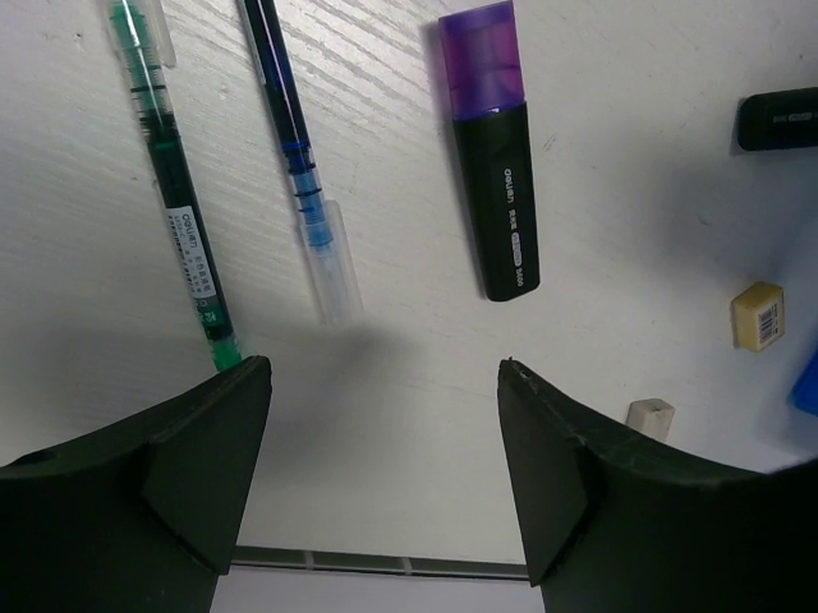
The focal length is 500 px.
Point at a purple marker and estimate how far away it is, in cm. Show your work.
Position in the image: (487, 95)
Edge pixels: (459, 157), (529, 147)
Size in pixels = sqrt((529 - 459)^2 + (157 - 147)^2) = 71 px
Physical size ≈ 2.6 cm
Distance from the camera = focal length * physical size / size in pixels = 500 * 2.6 / 71 = 18.3 cm
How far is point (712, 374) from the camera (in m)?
0.288
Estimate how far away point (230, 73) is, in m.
0.151
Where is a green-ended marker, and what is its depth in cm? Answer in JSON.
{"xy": [141, 37], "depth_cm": 13.5}
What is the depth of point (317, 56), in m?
0.158
